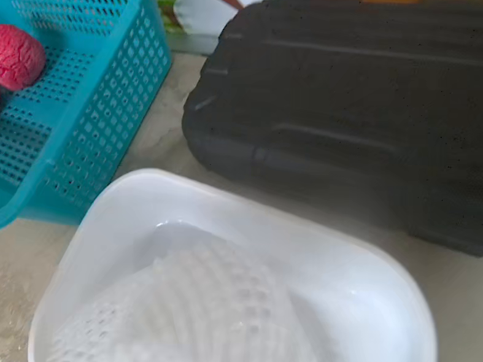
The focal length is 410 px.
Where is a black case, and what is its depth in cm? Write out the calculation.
Position in the image: (410, 113)
Endpoints: (372, 220), (409, 1)
Apparent size = sqrt((409 - 372)^2 + (220 - 1)^2) = 222 px
Real size: about 14.1 cm
Depth = focal length * real size / apparent size = 410 * 14.1 / 222 = 26.0 cm
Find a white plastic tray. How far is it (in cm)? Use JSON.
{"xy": [356, 297], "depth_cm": 27.0}
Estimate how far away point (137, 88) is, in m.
0.392
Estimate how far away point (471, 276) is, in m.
0.258
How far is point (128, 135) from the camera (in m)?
0.405
